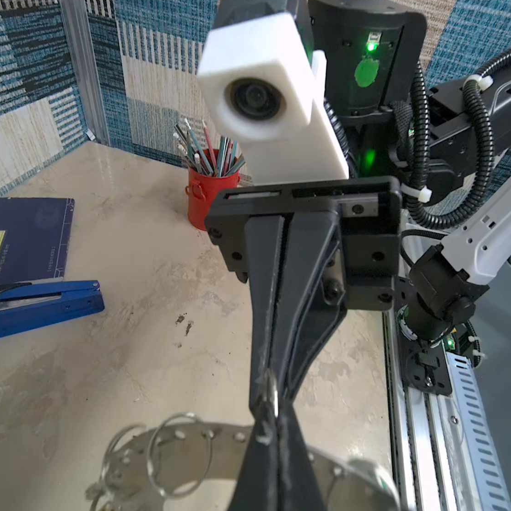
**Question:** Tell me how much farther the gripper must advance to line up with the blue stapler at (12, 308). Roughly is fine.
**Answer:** 25 centimeters.

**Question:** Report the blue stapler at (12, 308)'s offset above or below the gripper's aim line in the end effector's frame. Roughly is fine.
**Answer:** Down 16 centimeters.

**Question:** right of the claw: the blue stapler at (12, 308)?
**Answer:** No.

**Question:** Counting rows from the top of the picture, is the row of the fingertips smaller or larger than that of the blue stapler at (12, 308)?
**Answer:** Larger.

